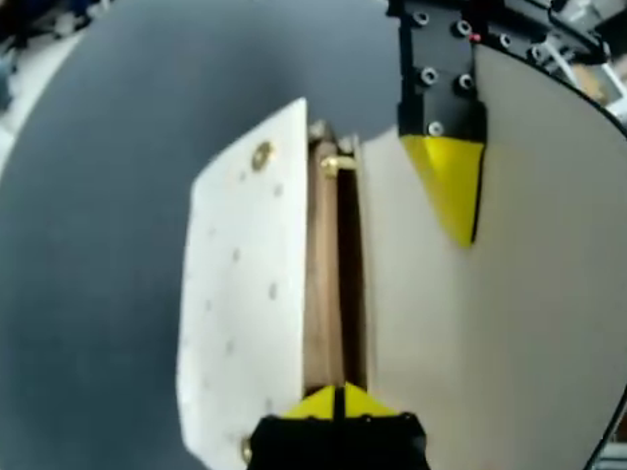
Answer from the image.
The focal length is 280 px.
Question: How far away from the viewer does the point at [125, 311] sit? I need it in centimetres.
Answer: 19.9 centimetres

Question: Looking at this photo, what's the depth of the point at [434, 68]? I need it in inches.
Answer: 3.2 inches

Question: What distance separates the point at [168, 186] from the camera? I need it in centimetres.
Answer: 25.0 centimetres

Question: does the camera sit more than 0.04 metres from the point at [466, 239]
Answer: Yes

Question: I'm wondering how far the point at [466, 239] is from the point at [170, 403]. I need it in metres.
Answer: 0.241 metres

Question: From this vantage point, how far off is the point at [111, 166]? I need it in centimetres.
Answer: 23.4 centimetres

